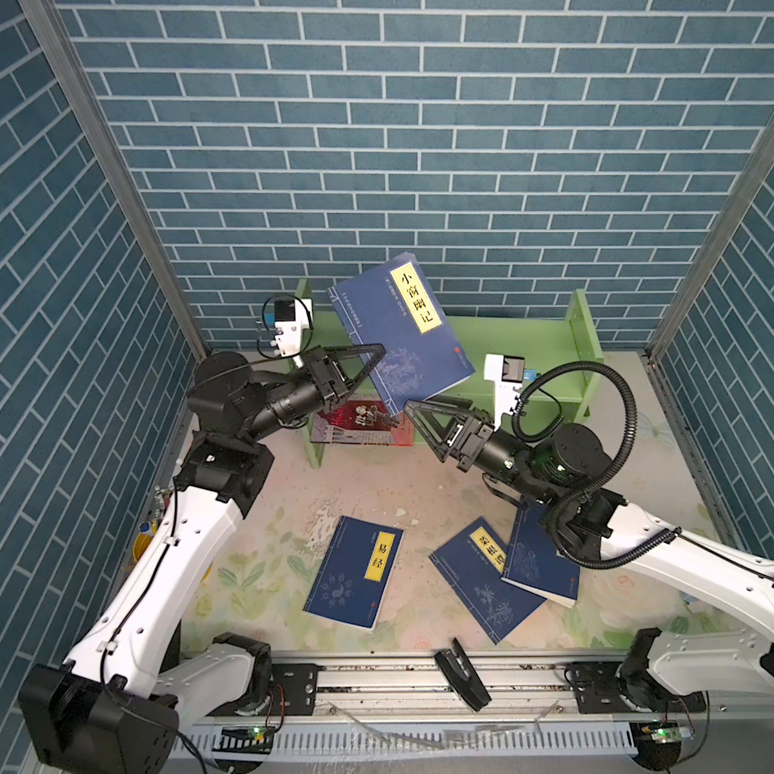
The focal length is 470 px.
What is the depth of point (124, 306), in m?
0.949
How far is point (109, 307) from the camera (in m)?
0.907
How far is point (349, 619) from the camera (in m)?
0.811
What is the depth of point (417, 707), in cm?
74.1
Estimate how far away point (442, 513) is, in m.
0.963
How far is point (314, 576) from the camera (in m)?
0.871
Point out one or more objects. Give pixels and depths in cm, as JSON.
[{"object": "blue book", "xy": [355, 572], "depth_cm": 86.6}, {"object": "black stapler", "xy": [458, 669], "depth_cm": 76.0}, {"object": "blue book", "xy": [472, 562], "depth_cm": 88.6}]
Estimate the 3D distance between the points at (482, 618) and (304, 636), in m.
0.305
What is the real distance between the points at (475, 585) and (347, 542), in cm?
25.3
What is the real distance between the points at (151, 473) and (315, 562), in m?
0.453
